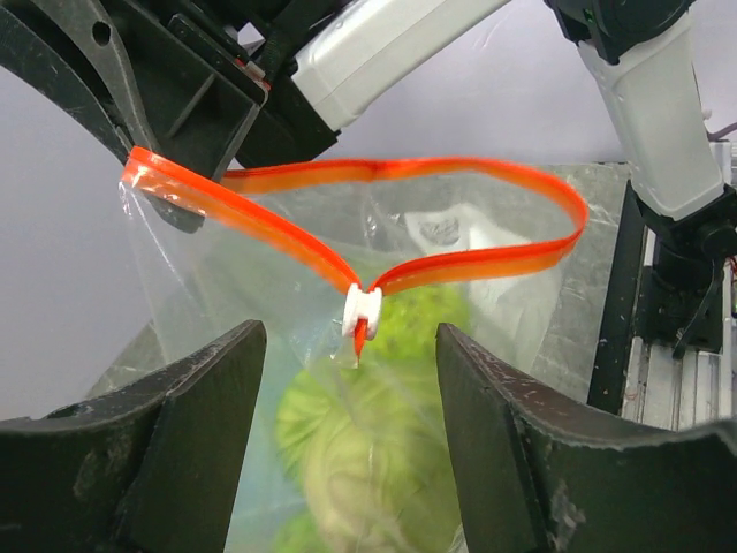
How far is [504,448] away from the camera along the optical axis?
84mm

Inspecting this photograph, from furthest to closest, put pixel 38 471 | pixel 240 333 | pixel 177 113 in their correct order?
1. pixel 177 113
2. pixel 240 333
3. pixel 38 471

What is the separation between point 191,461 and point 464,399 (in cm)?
6.7

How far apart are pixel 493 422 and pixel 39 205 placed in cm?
73.1

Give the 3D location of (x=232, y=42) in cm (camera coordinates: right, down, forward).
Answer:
(-6.4, -11.2, 21.1)

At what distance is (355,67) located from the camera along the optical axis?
285 millimetres

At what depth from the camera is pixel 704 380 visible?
0.445m

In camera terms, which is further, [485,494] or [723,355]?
[723,355]

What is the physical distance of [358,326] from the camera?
0.419 feet

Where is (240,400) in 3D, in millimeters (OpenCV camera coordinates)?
(-36, 34, 127)

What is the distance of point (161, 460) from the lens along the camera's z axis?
0.268ft

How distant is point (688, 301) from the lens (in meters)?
0.496

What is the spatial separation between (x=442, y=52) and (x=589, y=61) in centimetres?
46.3

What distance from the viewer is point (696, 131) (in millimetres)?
362

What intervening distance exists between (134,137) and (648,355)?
521 millimetres

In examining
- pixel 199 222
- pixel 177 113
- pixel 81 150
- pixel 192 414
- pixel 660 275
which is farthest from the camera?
pixel 81 150

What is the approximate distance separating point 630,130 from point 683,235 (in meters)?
0.145

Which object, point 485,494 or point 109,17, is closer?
point 485,494

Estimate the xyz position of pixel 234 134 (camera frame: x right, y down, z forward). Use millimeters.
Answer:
(-59, -65, 200)

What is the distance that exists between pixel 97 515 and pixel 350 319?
0.249 feet

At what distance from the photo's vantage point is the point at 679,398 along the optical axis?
0.444 m

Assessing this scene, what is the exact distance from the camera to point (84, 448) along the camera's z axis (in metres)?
0.060

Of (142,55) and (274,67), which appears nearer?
(142,55)
